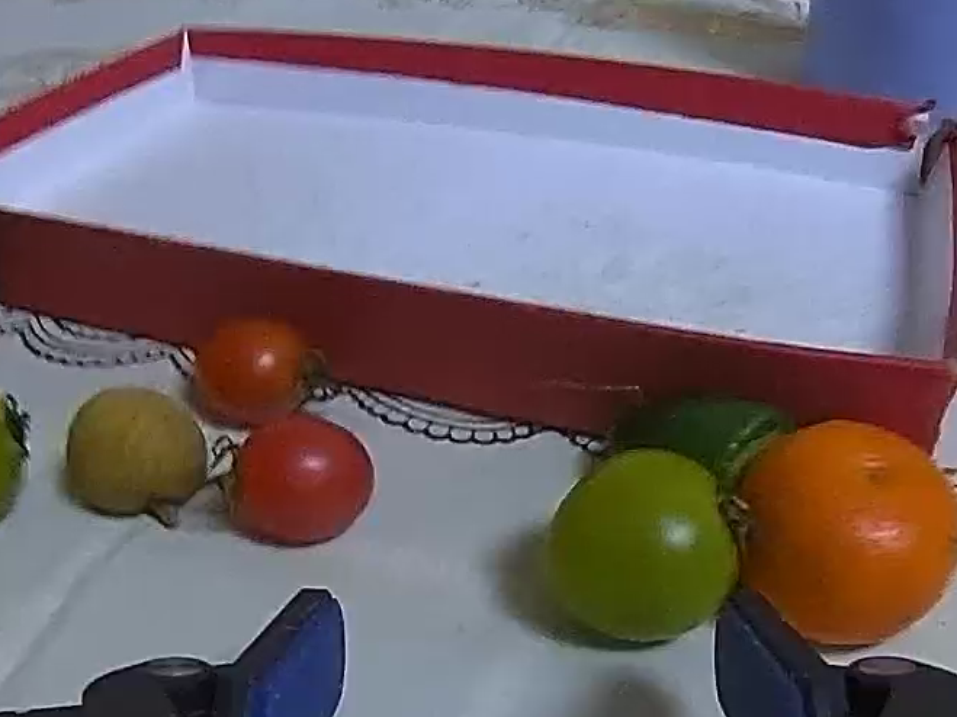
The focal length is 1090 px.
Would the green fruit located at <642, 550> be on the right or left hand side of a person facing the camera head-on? Left.
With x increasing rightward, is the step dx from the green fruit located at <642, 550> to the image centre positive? No.
